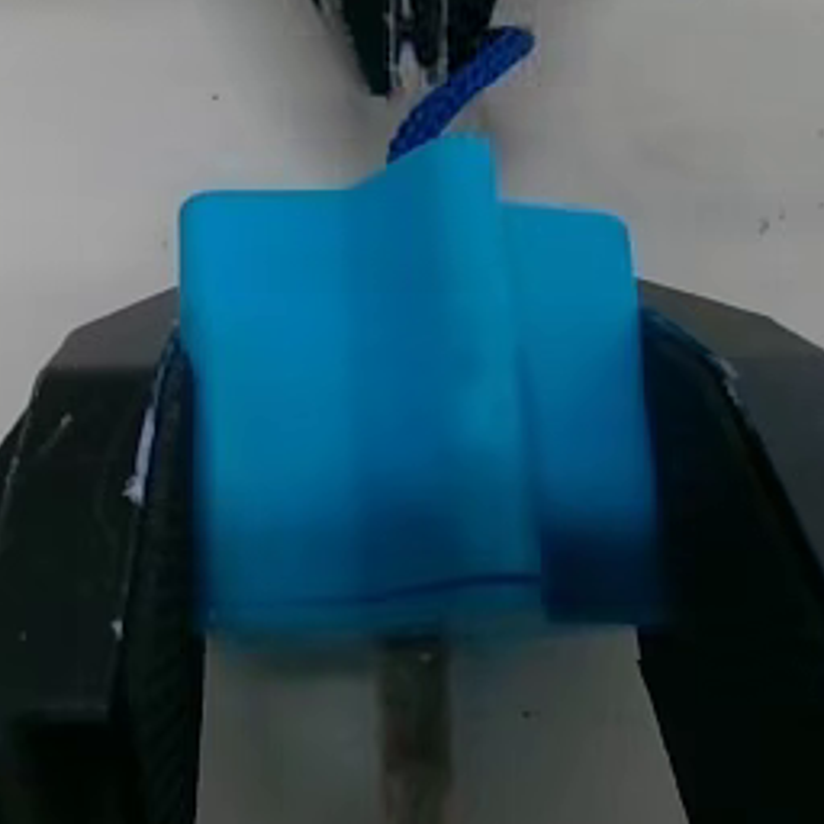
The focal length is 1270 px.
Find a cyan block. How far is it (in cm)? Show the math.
Location: (413, 403)
Opposite edges: (396, 156), (435, 638)
Size in pixels = √((435 − 396)² + (638 − 156)²) = 484 px
True size ≈ 3.1 cm
Distance from the camera = focal length × true size ÷ size in pixels = 1270 × 3.1 ÷ 484 = 8.1 cm
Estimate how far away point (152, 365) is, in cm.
7.9
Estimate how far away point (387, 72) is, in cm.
10.2
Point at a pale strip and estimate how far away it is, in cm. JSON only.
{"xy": [410, 770], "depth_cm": 9.0}
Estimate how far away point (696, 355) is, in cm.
7.7
